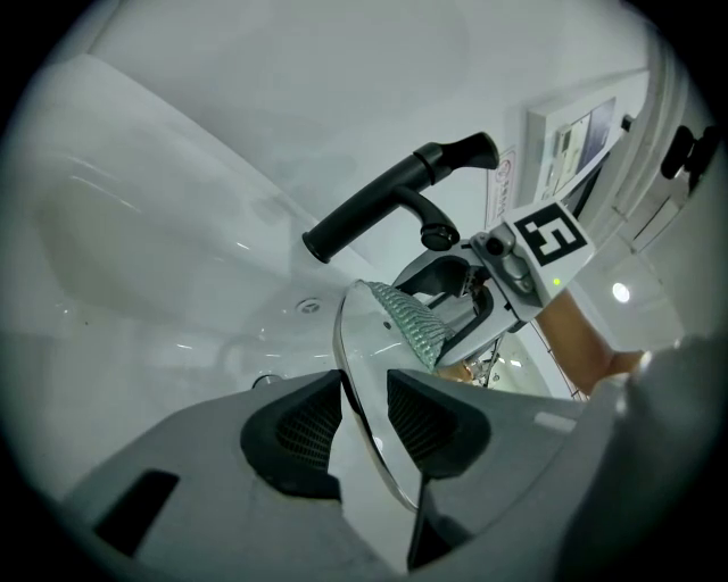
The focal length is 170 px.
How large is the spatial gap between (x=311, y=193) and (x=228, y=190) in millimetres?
135

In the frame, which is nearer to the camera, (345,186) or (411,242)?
(345,186)

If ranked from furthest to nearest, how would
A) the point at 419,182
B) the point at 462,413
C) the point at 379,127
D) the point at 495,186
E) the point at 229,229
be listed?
the point at 495,186
the point at 379,127
the point at 419,182
the point at 229,229
the point at 462,413

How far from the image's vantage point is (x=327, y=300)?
0.613 ft

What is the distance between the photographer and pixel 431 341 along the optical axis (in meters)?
0.137

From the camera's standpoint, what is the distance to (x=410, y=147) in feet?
0.729

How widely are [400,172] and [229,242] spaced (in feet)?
0.536

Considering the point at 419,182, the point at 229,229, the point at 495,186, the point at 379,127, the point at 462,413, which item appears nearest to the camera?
the point at 462,413

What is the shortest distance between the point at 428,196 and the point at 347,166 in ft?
0.600

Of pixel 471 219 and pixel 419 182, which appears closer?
pixel 419 182

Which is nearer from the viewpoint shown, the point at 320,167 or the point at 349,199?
the point at 349,199

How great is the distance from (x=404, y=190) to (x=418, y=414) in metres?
0.171

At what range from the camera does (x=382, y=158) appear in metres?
0.224

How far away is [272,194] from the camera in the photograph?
6.54 inches

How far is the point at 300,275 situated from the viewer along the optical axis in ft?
0.509

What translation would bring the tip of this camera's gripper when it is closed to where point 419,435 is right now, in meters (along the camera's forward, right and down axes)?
(-0.045, 0.018, 0.018)

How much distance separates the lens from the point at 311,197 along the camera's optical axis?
23.0 cm

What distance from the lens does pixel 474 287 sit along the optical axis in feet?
0.615

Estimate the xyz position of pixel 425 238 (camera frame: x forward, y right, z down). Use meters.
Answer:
(0.122, 0.046, -0.037)

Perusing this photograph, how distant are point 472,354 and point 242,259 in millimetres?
204

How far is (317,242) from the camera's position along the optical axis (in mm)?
182

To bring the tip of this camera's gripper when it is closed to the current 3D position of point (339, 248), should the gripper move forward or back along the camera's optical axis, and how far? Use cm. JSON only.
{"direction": "forward", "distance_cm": 8.1}

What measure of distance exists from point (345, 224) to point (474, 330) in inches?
6.45

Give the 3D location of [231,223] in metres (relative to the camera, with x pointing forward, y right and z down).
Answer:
(0.103, -0.096, -0.047)

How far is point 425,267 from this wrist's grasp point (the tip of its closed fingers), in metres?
0.119

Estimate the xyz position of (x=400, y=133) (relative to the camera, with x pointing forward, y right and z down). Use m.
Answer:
(0.201, 0.054, -0.228)

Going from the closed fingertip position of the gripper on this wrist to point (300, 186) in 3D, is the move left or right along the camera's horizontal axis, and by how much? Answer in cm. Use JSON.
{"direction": "left", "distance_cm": 9.6}
